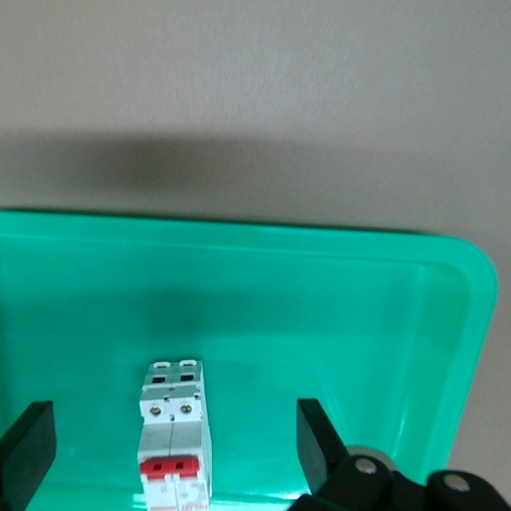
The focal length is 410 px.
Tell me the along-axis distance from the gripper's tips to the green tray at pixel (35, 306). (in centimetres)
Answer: 10.4 cm
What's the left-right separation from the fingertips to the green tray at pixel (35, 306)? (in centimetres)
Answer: left 9.6 cm
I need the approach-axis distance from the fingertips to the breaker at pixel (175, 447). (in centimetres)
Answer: 5.1 cm
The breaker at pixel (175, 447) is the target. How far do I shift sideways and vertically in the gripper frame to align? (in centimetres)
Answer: left 0.4 cm, down 4.8 cm
